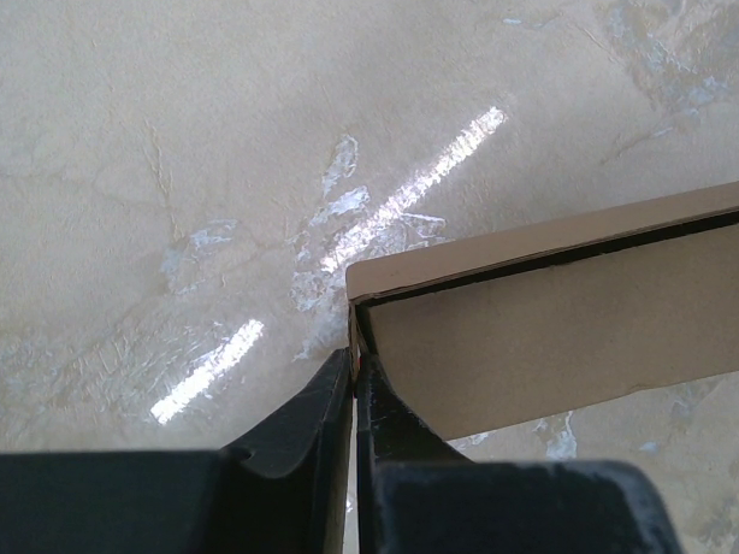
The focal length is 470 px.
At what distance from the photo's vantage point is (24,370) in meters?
0.24

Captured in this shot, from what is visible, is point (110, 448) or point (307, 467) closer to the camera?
point (307, 467)

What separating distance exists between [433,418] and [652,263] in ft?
0.28

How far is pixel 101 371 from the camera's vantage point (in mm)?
237

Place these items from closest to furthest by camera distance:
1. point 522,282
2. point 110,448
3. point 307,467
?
point 307,467 < point 522,282 < point 110,448

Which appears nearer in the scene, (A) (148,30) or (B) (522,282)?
(B) (522,282)

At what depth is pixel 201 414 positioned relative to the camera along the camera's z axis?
9.35 inches

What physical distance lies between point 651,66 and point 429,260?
0.651 ft

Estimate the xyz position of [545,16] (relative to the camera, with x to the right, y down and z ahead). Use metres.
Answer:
(0.093, -0.138, 0.246)

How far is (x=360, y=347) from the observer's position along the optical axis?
0.14m

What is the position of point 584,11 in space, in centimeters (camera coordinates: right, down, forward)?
(11.4, -14.1, 24.6)

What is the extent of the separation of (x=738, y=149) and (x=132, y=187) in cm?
31.9

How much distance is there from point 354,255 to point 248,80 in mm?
105

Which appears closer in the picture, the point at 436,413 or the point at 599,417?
the point at 436,413

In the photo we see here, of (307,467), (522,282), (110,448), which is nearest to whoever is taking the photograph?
(307,467)

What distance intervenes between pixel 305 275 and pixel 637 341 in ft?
0.50

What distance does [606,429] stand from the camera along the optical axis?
24.0cm

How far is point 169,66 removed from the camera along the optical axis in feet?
0.80

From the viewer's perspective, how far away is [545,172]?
24.3 cm

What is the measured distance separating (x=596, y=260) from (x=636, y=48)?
172 mm

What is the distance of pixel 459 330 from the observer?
143 millimetres

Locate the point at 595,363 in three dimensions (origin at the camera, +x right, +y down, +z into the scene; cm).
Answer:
(7.5, 2.8, 15.2)

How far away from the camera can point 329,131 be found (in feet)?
0.80
